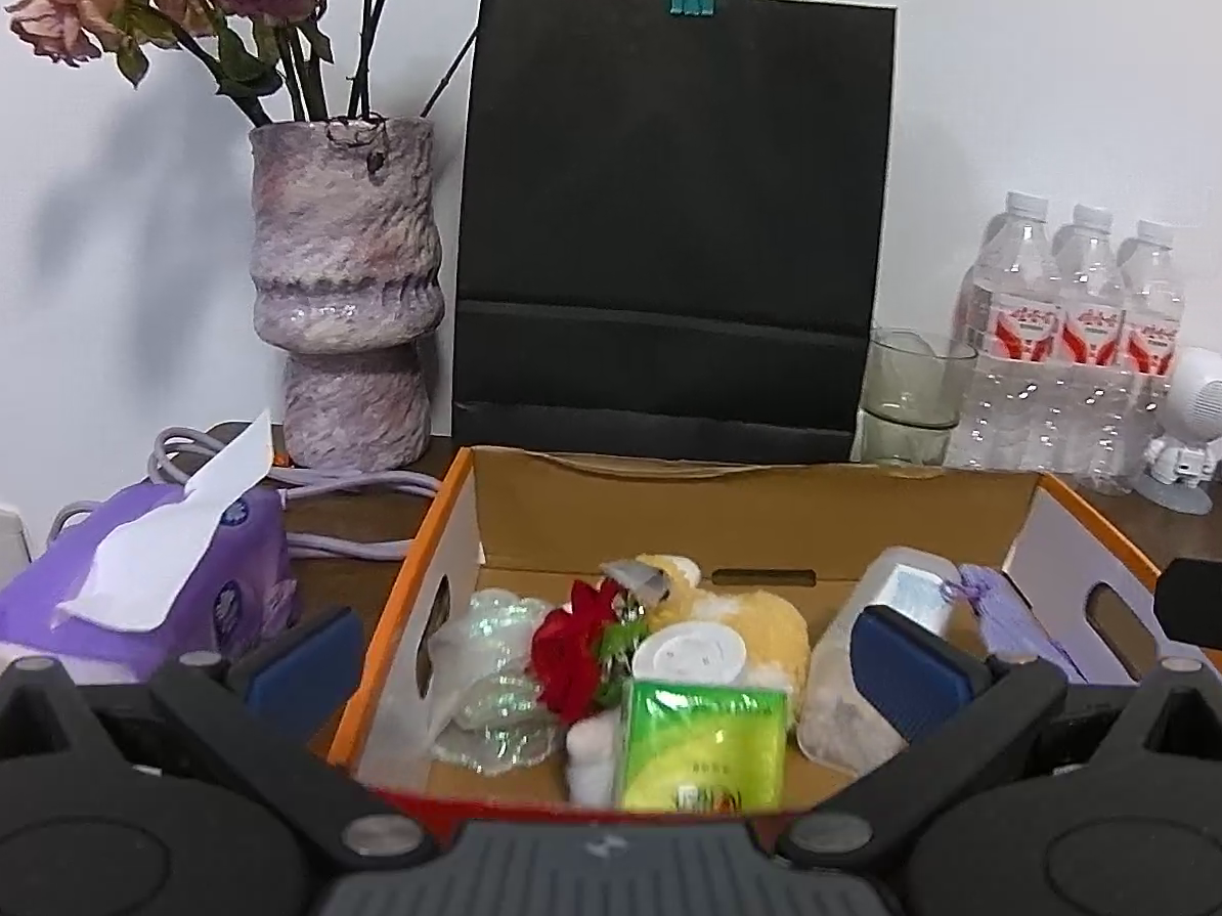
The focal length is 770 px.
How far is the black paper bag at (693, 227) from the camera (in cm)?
44.8
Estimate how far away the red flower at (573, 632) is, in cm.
26.0
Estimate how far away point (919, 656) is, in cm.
11.0
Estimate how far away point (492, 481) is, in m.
0.382
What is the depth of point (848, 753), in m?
0.264
